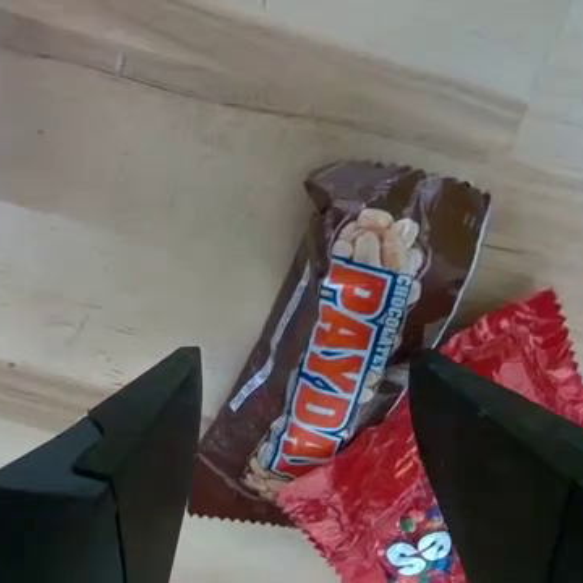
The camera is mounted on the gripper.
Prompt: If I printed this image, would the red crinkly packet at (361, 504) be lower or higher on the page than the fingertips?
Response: The red crinkly packet at (361, 504) is lower in the image.

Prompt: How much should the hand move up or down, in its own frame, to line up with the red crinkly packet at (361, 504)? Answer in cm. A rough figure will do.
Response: You'd move 4 cm down.

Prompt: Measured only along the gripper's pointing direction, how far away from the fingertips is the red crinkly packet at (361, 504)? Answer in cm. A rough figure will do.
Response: 1 cm from the fingertips.

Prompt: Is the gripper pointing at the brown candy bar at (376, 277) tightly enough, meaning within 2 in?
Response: Yep.

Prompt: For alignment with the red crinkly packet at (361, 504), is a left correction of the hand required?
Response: Nope.

